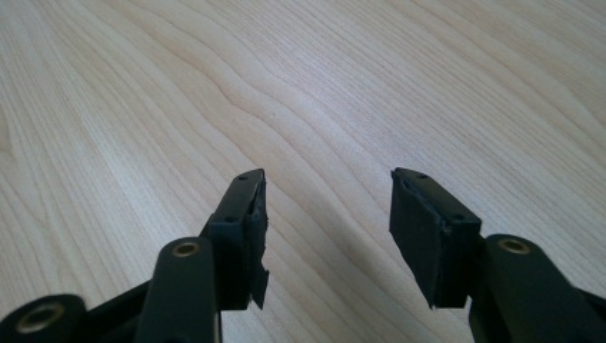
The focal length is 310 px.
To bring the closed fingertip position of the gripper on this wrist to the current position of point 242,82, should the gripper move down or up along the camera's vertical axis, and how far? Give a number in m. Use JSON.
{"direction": "up", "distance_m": 0.057}

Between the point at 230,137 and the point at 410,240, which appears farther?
the point at 230,137

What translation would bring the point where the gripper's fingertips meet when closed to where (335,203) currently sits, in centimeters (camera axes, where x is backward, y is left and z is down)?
(-3.0, -0.6, 0.6)

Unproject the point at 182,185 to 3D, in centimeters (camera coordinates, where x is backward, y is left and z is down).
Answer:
(-15.0, 5.8, 0.6)

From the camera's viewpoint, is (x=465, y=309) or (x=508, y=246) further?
(x=465, y=309)

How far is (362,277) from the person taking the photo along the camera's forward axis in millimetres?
131

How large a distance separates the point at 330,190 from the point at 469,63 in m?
0.102

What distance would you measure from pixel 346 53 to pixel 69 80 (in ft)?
0.516

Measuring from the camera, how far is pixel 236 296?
7.4 cm

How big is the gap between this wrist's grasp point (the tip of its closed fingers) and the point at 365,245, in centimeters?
3.8

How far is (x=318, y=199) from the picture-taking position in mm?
143

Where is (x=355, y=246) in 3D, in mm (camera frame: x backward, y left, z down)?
(-135, -23, 32)

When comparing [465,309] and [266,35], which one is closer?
[465,309]

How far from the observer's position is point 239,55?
0.173 m

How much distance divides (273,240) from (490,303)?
9.1cm

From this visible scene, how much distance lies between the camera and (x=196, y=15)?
18.6 cm

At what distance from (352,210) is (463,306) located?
0.226ft

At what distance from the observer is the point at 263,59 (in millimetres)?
171

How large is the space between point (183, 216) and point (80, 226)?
0.050 m

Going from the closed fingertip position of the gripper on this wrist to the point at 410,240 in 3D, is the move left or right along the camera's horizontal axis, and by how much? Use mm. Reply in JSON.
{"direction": "right", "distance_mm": 22}

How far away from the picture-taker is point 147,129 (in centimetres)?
16.1

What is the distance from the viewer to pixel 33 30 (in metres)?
0.190

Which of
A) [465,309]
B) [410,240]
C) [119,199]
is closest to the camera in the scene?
[410,240]

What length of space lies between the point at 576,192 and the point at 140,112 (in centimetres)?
21.5

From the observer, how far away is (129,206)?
14.7 centimetres

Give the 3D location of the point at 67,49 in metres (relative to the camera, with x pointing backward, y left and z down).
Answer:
(-0.183, 0.139, -0.073)

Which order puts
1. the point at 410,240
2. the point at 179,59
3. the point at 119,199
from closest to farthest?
the point at 410,240 < the point at 119,199 < the point at 179,59
